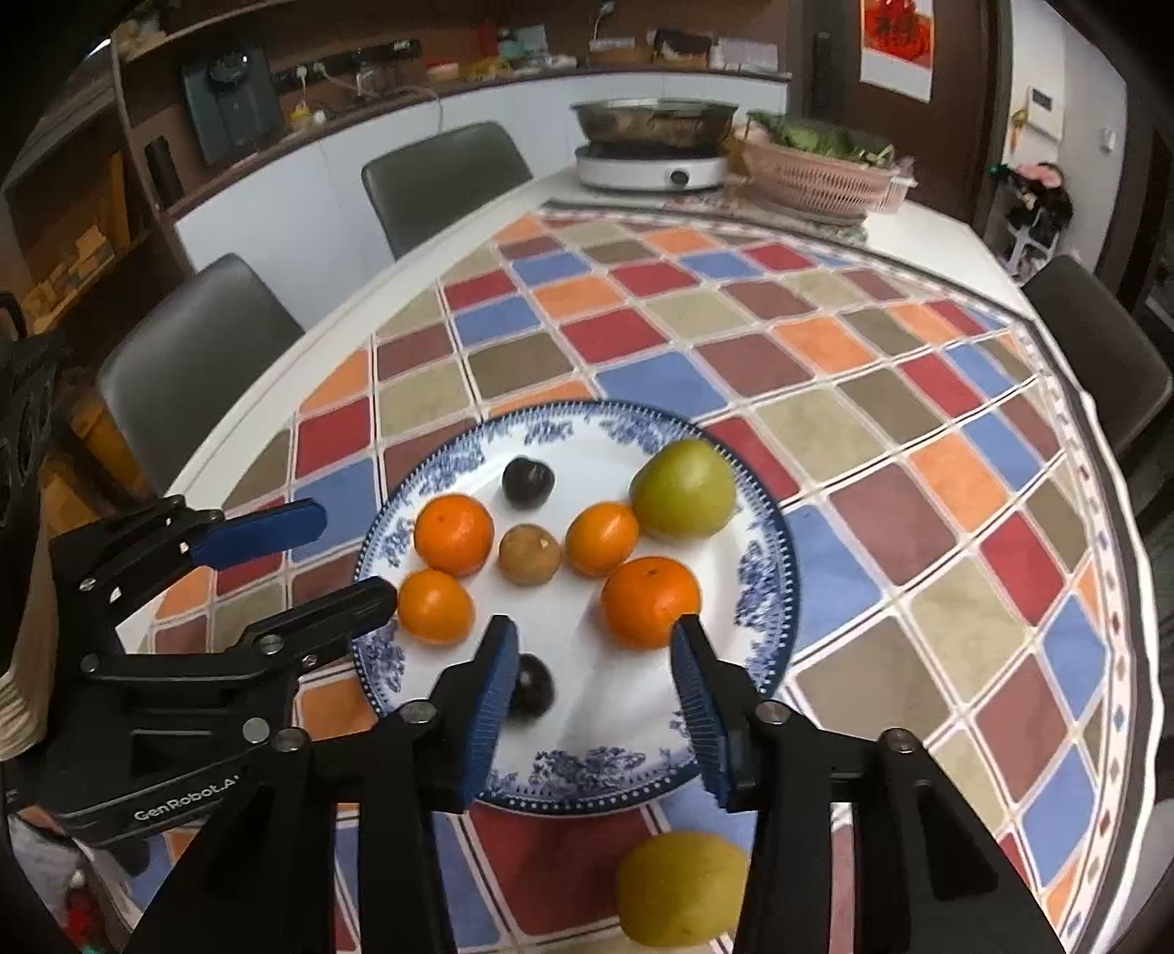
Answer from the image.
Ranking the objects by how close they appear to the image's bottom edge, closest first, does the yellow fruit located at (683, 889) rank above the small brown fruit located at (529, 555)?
yes
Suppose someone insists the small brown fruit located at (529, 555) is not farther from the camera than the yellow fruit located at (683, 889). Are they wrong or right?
wrong
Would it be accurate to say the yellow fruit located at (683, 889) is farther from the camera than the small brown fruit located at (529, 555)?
no
